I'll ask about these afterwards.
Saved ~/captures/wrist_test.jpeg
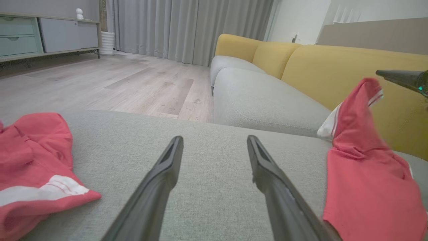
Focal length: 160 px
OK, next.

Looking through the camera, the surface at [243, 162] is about 267 mm away.
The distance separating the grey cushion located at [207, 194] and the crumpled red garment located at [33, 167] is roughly 199 mm.
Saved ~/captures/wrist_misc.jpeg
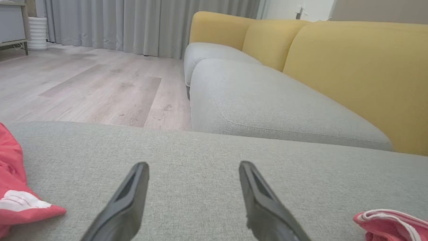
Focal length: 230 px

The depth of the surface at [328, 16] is 1847 mm.
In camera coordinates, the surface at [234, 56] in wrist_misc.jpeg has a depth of 1868 mm.
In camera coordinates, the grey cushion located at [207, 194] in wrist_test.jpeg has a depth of 202 mm.
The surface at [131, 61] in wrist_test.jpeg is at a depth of 2581 mm.
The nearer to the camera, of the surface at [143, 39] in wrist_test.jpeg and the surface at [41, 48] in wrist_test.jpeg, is the surface at [41, 48] in wrist_test.jpeg.
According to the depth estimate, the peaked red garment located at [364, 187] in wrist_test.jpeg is 240 mm from the camera.
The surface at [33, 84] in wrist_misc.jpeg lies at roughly 1575 mm from the camera.
